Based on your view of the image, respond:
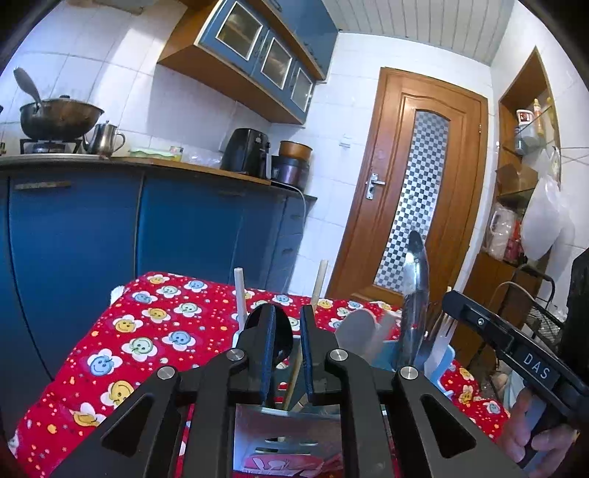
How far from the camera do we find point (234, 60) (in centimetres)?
73.9

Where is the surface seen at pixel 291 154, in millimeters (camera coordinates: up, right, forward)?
(636, 11, 1390)

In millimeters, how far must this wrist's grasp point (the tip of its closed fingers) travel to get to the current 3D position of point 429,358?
142

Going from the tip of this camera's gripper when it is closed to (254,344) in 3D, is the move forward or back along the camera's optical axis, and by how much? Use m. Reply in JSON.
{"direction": "back", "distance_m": 0.042}

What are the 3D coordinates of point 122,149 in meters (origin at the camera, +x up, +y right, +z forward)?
(0.462, -0.752, 0.736)

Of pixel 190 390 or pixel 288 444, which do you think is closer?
pixel 190 390

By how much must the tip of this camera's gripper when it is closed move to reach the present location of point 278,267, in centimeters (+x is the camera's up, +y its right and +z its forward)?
(-6.7, -7.2, 133.0)

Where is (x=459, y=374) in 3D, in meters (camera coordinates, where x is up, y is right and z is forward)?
(-0.207, 0.288, 0.262)

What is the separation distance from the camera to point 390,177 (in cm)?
133.4

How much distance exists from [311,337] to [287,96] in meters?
1.502

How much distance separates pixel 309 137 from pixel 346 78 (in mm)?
595

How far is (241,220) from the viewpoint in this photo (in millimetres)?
948

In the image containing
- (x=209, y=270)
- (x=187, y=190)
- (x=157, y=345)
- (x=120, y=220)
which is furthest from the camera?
(x=209, y=270)

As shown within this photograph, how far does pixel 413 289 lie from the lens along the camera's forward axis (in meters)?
0.161

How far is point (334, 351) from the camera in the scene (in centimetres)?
8.1

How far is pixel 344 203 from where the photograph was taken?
1506 mm

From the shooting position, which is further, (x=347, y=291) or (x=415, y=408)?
(x=347, y=291)

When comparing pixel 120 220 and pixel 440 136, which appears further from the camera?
pixel 440 136

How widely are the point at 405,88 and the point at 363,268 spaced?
1.371 m

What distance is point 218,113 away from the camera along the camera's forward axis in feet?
3.801

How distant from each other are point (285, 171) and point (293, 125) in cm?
49.8

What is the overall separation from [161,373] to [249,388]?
32mm

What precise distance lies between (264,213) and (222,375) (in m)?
1.055

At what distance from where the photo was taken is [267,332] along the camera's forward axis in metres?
0.096

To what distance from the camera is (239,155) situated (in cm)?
111.7

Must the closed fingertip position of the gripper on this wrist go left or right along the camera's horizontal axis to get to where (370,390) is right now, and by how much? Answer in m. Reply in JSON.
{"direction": "right", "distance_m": 0.026}

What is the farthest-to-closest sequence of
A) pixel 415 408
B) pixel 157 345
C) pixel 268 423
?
1. pixel 157 345
2. pixel 268 423
3. pixel 415 408
